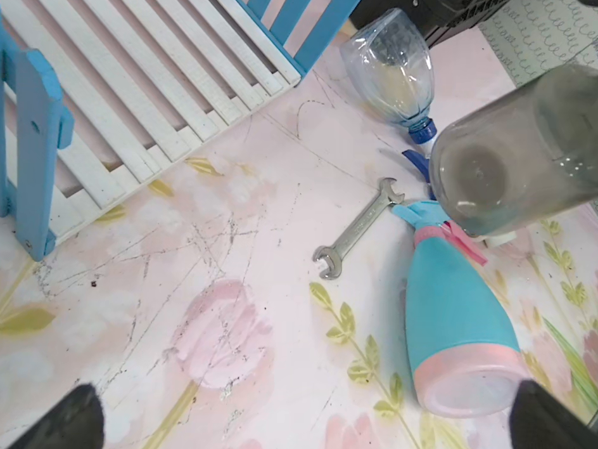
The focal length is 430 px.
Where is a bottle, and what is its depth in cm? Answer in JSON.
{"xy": [388, 61], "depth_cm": 46.0}
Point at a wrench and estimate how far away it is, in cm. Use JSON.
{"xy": [333, 255], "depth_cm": 38.0}
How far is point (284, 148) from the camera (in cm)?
41.9
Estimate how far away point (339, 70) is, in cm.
52.3
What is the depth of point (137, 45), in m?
0.363
